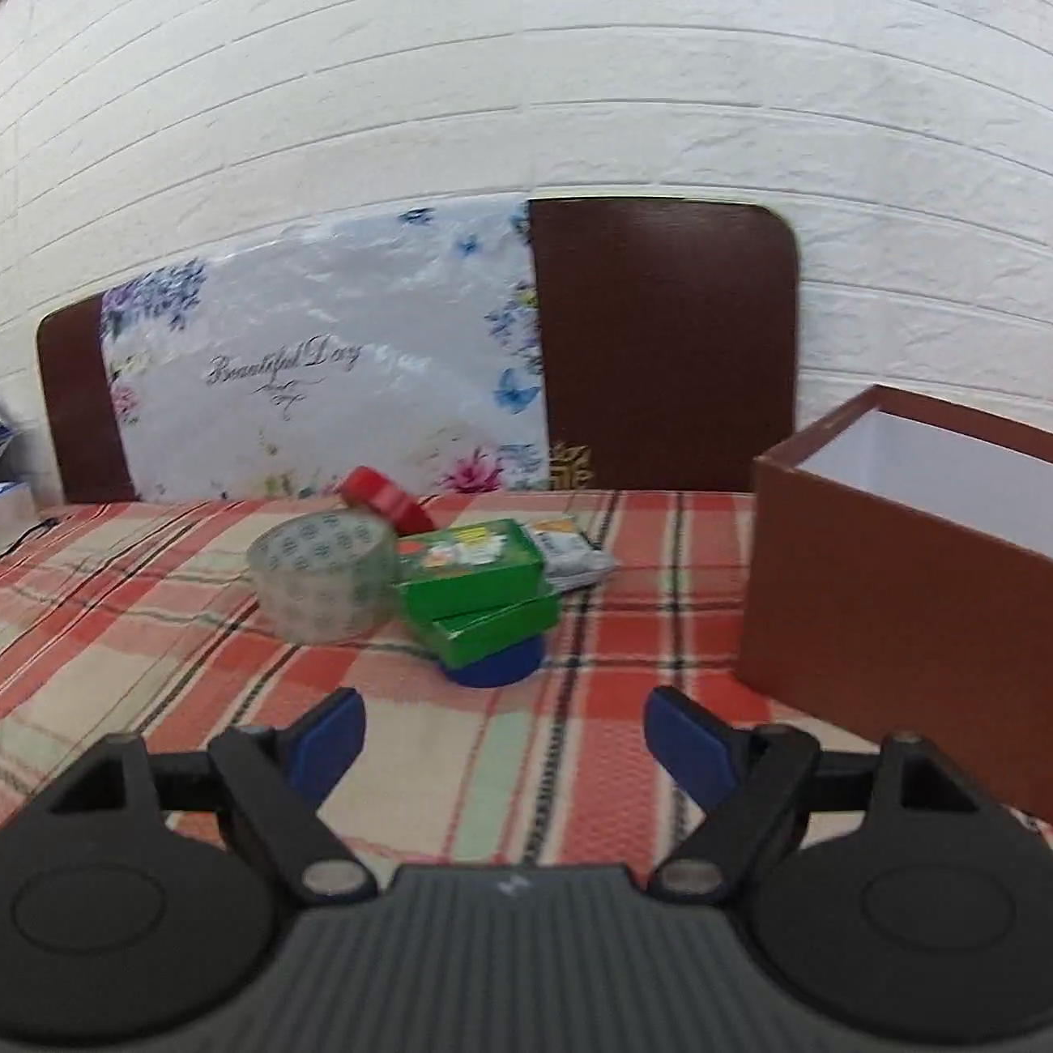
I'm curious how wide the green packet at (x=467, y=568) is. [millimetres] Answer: The green packet at (x=467, y=568): about 64 millimetres.
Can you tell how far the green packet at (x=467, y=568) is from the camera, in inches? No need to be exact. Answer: The green packet at (x=467, y=568) sits about 10 inches away.
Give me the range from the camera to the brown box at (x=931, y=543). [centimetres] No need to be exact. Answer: Approximately 16 centimetres.
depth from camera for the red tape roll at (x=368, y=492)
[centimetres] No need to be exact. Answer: I'd estimate 35 centimetres.
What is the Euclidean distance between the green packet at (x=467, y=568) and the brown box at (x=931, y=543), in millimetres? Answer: My estimate is 185 millimetres.
